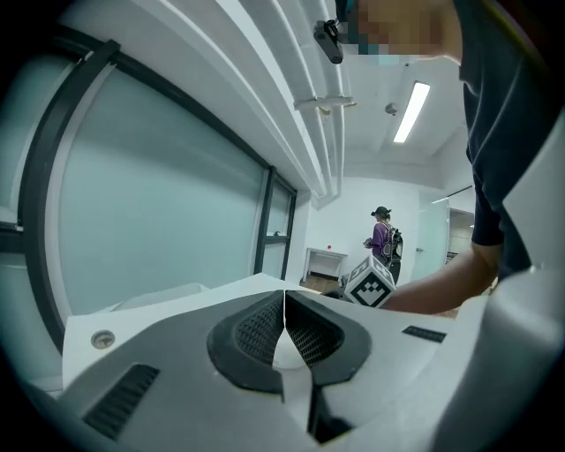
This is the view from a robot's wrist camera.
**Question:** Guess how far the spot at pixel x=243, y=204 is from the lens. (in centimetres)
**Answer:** Roughly 129.7 cm from the viewpoint.

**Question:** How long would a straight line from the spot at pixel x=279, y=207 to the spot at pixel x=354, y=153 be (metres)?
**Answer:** Around 2.670 m, point to point.

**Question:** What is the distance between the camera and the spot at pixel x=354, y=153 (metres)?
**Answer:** Estimated at 2.986 m.

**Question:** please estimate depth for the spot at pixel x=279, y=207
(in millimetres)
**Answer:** About 2038 mm.

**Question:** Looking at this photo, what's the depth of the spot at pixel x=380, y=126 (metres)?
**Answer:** About 1.986 m.

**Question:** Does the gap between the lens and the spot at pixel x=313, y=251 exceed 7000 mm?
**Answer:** No

